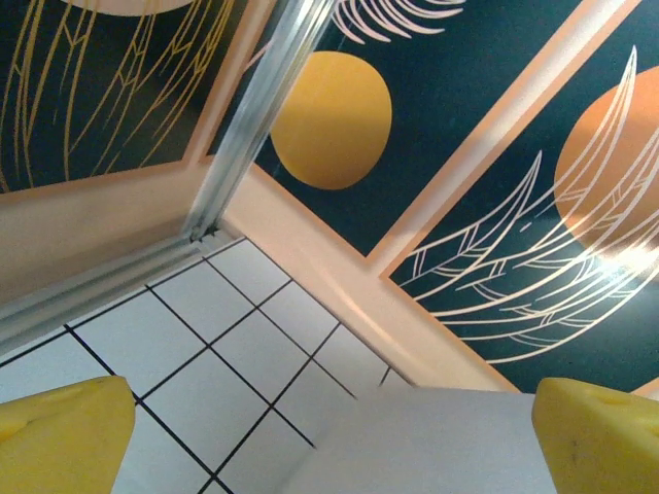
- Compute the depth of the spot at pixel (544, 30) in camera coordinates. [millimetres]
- approximately 406 mm
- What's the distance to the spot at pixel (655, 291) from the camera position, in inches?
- approximately 17.4 in
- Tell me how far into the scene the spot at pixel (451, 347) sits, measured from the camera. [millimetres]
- approximately 564 mm
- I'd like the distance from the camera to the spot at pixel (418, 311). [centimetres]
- approximately 56.7 cm
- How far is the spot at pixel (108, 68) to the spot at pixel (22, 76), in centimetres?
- approximately 6.7 cm
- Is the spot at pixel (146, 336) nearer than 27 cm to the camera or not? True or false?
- false
